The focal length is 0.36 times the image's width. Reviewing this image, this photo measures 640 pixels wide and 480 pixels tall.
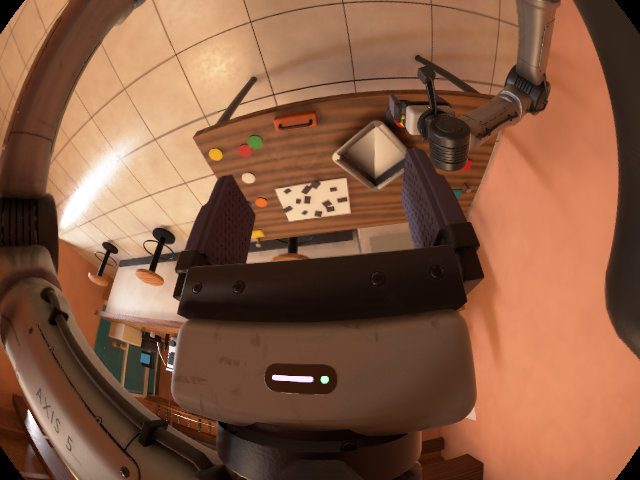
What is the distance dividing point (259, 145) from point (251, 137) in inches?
1.72

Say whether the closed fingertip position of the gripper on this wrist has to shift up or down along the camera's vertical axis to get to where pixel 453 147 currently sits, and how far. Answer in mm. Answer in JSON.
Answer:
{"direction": "up", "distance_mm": 109}

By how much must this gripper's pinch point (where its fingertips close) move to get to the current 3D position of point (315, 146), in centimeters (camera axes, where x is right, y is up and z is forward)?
(-1.7, 30.6, 65.4)

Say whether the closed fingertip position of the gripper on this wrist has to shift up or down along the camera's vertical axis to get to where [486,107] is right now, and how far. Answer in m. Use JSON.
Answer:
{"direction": "up", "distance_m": 0.220}

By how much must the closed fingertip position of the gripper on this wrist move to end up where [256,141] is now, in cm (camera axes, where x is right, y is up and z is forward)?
(-22.5, 31.7, 61.3)

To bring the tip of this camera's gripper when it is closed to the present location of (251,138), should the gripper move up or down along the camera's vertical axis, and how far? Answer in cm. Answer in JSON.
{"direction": "up", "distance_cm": 32.5}

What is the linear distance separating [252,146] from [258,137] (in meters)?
0.046

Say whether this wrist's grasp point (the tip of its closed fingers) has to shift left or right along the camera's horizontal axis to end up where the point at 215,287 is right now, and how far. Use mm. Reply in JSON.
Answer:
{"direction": "left", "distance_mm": 36}

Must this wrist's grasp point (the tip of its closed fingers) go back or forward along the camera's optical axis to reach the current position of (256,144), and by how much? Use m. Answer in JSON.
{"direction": "forward", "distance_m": 0.623}

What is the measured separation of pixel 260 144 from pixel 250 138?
43 mm

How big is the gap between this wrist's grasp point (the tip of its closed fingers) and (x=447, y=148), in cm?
28.0

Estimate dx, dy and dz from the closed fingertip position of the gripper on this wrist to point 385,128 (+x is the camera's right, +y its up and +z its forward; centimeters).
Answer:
(21.3, 33.2, 53.9)

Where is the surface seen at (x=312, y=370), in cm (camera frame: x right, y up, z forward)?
(-0.2, -3.2, 5.1)

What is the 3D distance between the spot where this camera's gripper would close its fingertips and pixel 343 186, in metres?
0.830

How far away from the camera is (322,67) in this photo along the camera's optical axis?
3.854 ft

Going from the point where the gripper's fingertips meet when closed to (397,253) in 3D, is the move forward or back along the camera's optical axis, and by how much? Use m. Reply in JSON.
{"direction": "back", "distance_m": 0.061}

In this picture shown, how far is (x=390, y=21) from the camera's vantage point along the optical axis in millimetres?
883

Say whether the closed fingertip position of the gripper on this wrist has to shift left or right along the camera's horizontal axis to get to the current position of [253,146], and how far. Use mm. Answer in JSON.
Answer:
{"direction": "left", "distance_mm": 240}

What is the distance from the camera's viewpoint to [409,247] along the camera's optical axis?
220.6 centimetres

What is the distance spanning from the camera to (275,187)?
93.6 cm
